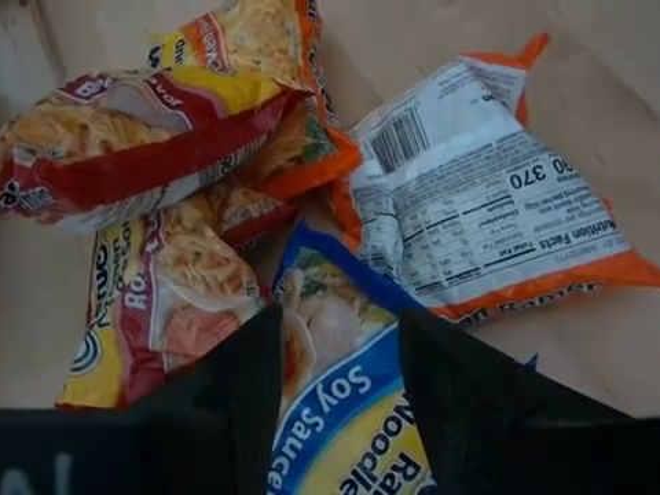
Query: Would choosing the yellow-and-blue noodle packet located at (347, 448) be an error if the request was for whichever of the yellow-and-blue noodle packet located at (347, 448) and the red-orange Maruchan packet located at (475, 217) is further right in the image?
Result: yes
Query: If something is placed just right of the red-orange Maruchan packet located at (475, 217) in the picture, is it on the side of the red-orange Maruchan packet located at (475, 217) that faces the yellow-and-blue noodle packet located at (347, 448)?
Result: no
Query: Treating the picture as a map oriented with north at the top, which is further south: the barcode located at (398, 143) or the yellow-and-blue noodle packet located at (347, 448)?
Result: the yellow-and-blue noodle packet
Query: If you slide a sheet of paper up over the printed photo from its bottom edge, which of the red-orange Maruchan packet located at (475, 217) or the yellow-and-blue noodle packet located at (347, 448) gets hidden first?
Result: the yellow-and-blue noodle packet
